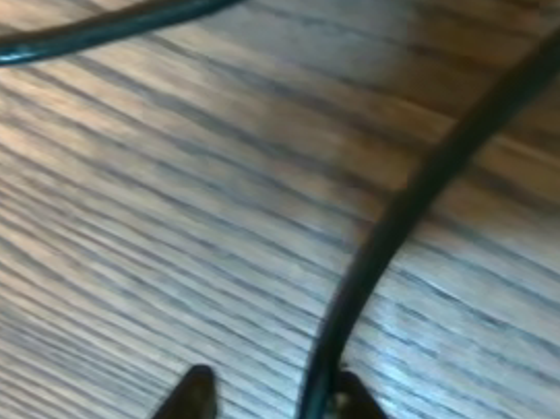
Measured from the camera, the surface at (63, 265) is 0.134 meters away.
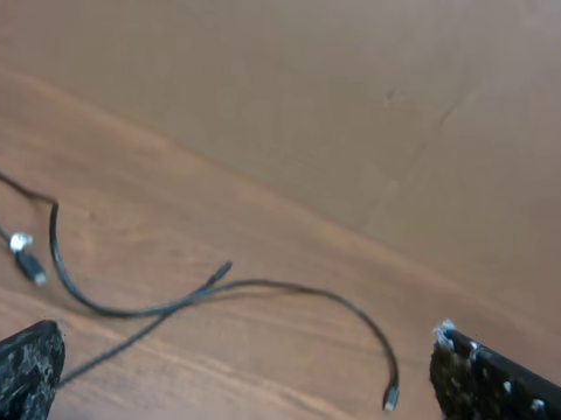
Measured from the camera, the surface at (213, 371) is 0.301 meters away.
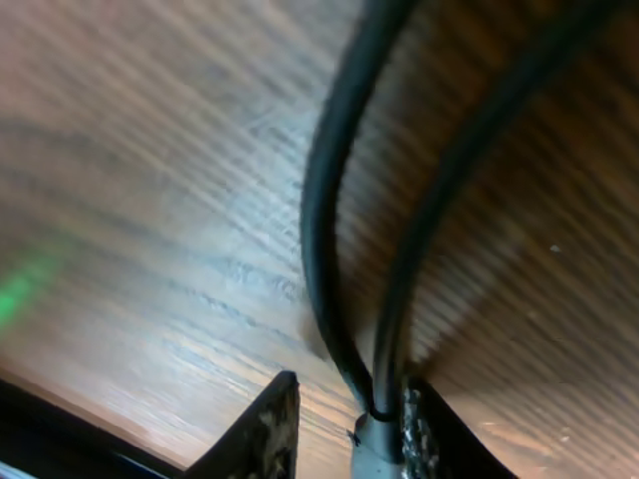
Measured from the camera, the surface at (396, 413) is 0.095 meters away.
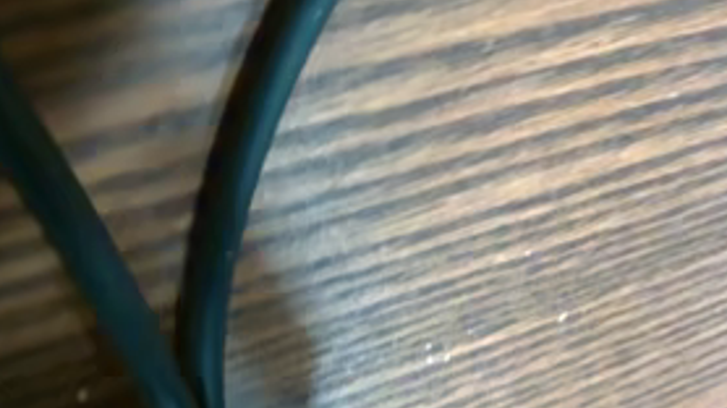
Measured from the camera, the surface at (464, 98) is 0.087 meters away.
